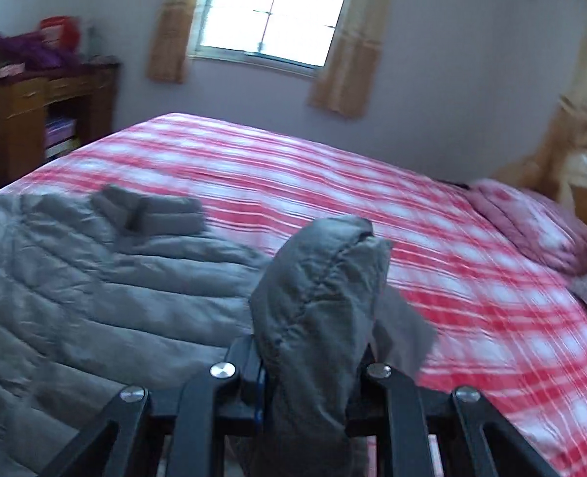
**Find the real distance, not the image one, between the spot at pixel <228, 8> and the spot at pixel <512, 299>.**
Approximately 94.6 inches.

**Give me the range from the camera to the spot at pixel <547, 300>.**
Approximately 22.6 inches.

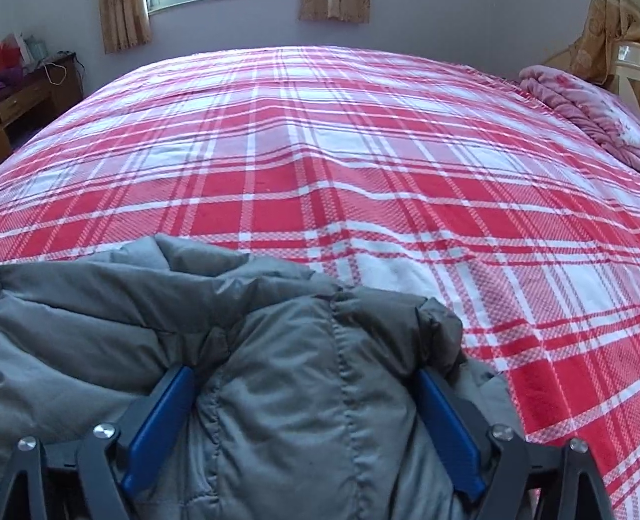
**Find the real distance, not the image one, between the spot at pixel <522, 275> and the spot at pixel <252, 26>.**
Approximately 77.1 inches.

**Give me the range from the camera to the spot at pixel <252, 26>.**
Approximately 55.5 inches.

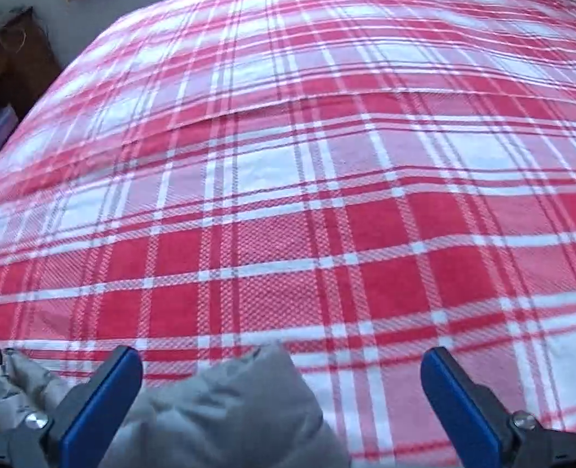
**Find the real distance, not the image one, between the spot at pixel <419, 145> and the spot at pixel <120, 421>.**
Approximately 9.5 inches.

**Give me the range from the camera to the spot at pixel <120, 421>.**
Approximately 3.3 inches.

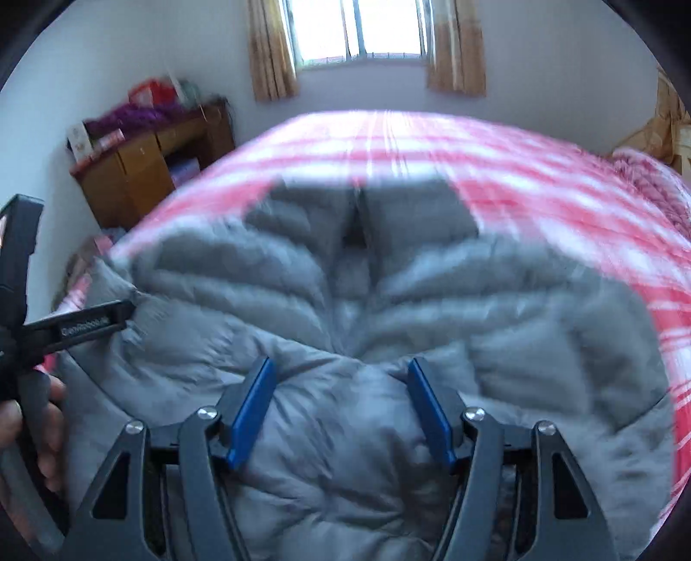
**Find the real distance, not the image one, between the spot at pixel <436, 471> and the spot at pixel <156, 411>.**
Approximately 5.4 inches.

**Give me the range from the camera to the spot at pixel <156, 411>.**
Approximately 4.2 inches.

